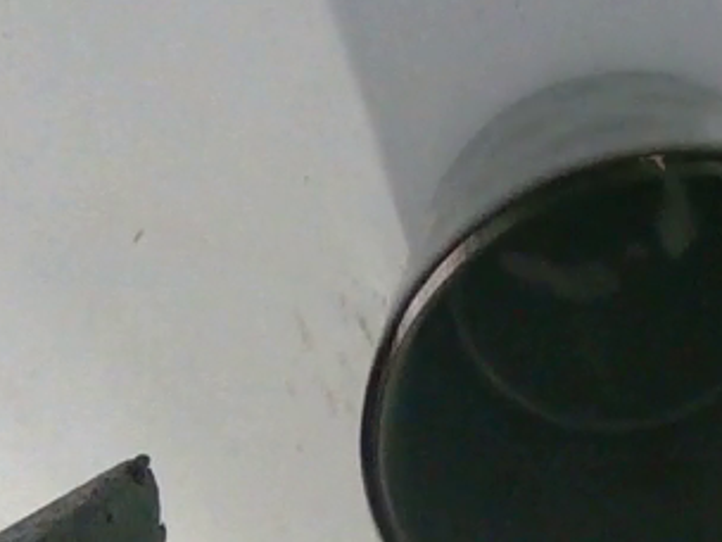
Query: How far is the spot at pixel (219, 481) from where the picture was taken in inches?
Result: around 9.9 inches
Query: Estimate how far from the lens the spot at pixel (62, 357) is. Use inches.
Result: around 9.7 inches
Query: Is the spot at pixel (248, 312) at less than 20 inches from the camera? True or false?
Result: true
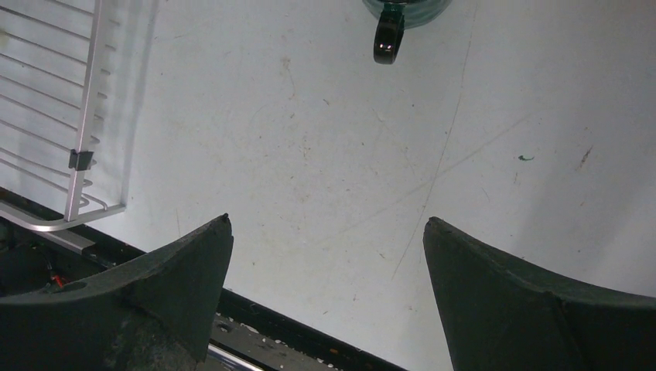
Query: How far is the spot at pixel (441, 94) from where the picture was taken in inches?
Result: around 11.7 inches
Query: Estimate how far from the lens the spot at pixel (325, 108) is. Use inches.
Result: around 12.8 inches
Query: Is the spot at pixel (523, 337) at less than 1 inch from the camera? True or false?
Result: false
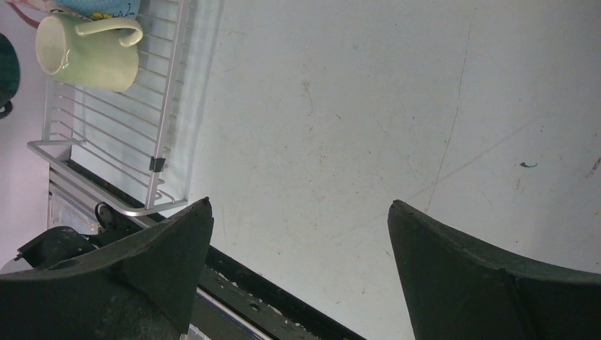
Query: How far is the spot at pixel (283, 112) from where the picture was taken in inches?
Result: around 15.0 inches
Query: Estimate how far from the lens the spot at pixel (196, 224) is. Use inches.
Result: around 4.9 inches
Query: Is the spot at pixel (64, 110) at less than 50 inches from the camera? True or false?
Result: true
